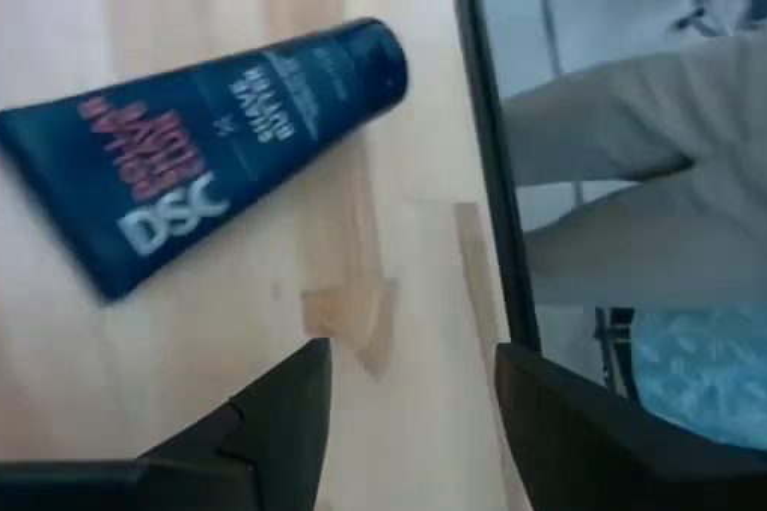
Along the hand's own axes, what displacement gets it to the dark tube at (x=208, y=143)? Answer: Left by 49 millimeters, up by 45 millimeters, forward by 25 millimeters.
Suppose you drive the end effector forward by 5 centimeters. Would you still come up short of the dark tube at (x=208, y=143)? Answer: No.
